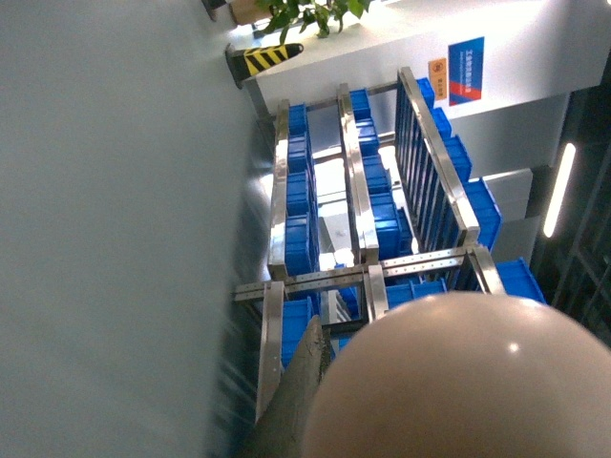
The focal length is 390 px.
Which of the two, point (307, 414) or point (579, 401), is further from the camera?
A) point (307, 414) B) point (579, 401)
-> A
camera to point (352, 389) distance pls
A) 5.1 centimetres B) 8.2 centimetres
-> B
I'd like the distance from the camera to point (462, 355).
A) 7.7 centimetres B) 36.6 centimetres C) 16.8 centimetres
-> A
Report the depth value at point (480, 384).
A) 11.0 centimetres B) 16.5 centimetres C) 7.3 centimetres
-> C
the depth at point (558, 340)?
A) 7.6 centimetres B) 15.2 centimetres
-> A
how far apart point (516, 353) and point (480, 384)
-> 1.0 centimetres
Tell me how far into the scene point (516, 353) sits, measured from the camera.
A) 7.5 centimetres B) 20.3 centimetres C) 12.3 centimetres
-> A
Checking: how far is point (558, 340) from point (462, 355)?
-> 1.9 centimetres
